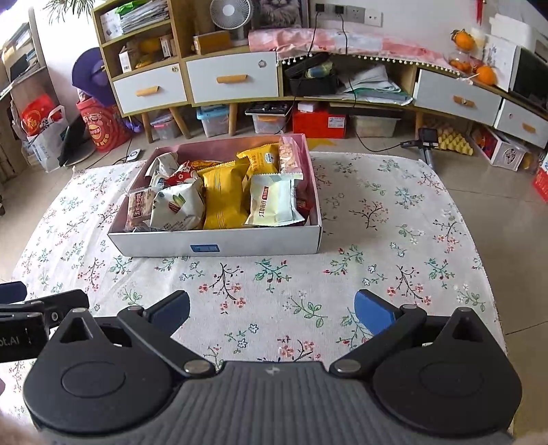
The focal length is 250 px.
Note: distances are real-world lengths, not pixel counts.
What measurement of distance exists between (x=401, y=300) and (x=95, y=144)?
1608 mm

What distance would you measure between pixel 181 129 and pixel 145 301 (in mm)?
1068

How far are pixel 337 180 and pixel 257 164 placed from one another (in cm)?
12.6

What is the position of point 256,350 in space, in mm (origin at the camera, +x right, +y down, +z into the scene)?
(-14, 109, 220)

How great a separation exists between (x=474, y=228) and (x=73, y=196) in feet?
3.863

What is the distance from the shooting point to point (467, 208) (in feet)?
2.485

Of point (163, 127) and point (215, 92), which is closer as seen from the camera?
point (215, 92)

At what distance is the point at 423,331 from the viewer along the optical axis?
76 mm

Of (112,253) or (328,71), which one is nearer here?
(112,253)

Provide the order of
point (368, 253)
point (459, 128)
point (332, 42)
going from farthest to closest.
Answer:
point (459, 128)
point (332, 42)
point (368, 253)

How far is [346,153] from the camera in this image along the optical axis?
417 mm

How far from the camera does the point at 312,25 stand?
0.856m

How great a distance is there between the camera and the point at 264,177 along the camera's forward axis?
0.309 meters

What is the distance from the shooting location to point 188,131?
3.700 feet

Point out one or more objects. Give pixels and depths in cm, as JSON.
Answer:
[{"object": "white nut bag", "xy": [176, 205], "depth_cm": 26.7}, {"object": "yellow packet", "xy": [224, 195], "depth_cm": 27.9}, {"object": "shallow box", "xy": [219, 246], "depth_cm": 27.4}, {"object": "flowered tablecloth", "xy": [387, 219], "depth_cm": 31.5}]

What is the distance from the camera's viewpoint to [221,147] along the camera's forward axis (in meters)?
0.393

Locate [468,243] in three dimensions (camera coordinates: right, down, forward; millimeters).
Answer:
(273, 15, 276)

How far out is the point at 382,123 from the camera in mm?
987
